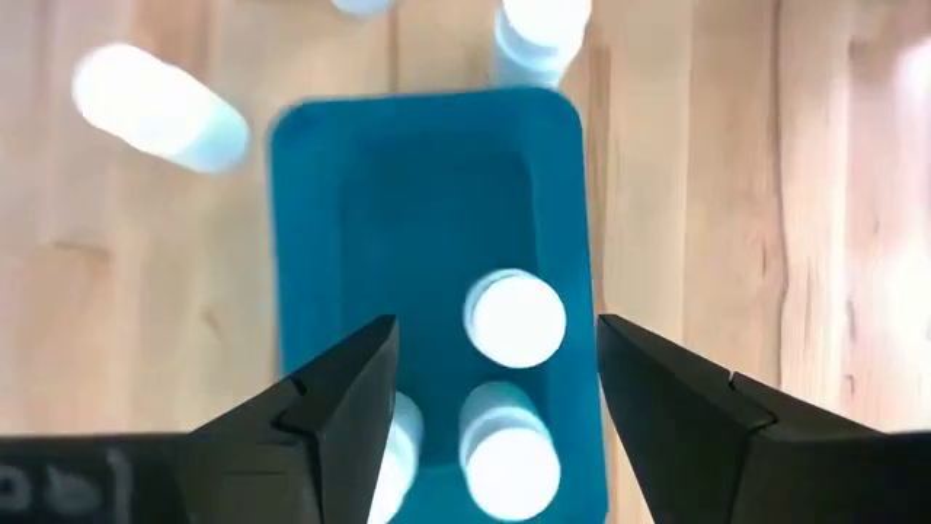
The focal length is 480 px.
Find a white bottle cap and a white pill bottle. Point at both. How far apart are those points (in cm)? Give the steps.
White bottle cap: at (515, 310), depth ≈ 17.7 cm
White pill bottle: at (541, 26), depth ≈ 18.7 cm
Gap across the image ≈ 11.2 cm
Depth gap = 18.7 - 17.7 = 1.0 cm
Total distance = √(gap across the image² + depth gap²) = √(11.2² + 1.0²) = 11.2 cm
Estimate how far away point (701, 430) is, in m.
0.068
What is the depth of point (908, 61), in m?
0.259
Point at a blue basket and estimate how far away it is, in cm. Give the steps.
Location: (428, 184)
Opposite edges: (281, 324), (590, 303)
Span in the image = √((590 - 281)² + (324 - 303)²) = 310 px
True span ≈ 16.5 cm
Distance from the camera = focal length × true span / span in the image = 480 × 16.5 / 310 = 25.5 cm
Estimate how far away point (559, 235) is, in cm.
25.4
